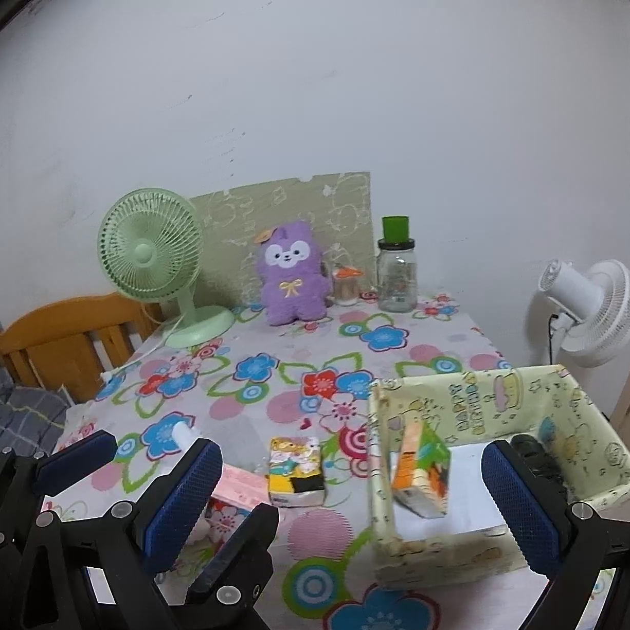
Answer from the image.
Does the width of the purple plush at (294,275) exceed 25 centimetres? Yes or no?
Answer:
no
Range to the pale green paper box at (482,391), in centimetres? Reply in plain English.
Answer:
The pale green paper box at (482,391) has a depth from the camera of 27.2 centimetres.
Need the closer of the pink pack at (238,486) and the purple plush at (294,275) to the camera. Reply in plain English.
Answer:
Of the two, the pink pack at (238,486) and the purple plush at (294,275), the one nearest the camera is the pink pack.
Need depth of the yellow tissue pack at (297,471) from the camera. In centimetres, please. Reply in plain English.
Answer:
Measured from the camera, the yellow tissue pack at (297,471) is 28.1 centimetres away.
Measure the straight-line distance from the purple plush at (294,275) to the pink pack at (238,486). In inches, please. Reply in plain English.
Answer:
The pink pack at (238,486) lies at a distance from the purple plush at (294,275) of about 16.9 inches.
